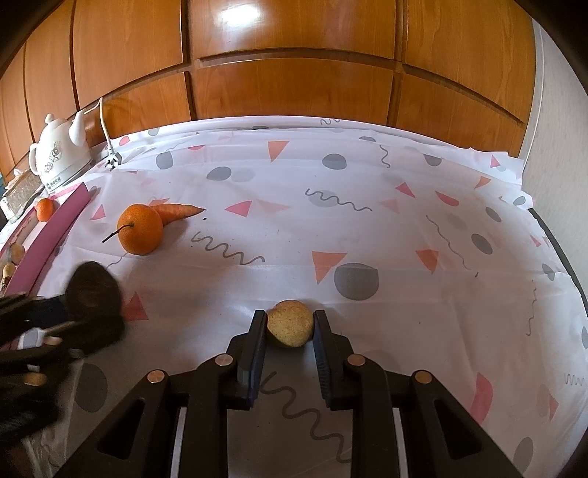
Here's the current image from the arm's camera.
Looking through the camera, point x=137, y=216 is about 14 centimetres away.
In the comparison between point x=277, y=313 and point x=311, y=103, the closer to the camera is point x=277, y=313.
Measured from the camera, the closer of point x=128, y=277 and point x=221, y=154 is point x=128, y=277.
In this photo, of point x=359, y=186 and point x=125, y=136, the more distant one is point x=125, y=136.
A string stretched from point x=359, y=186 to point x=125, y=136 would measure 49 centimetres.
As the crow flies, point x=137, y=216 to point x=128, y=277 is 5 centimetres.
